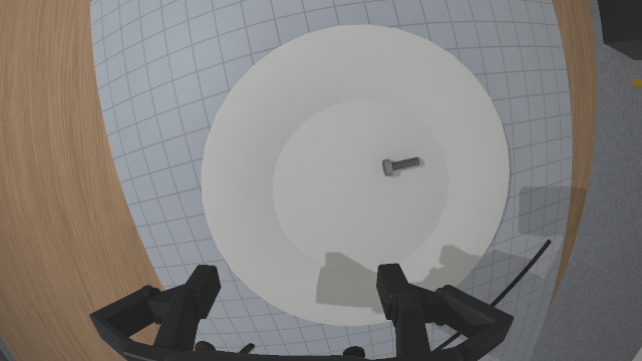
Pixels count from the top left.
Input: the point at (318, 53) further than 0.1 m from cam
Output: Yes.
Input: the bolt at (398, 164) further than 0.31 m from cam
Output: No.
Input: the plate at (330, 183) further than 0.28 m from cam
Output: No.
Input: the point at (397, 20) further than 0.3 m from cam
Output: No.
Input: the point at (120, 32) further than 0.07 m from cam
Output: Yes.
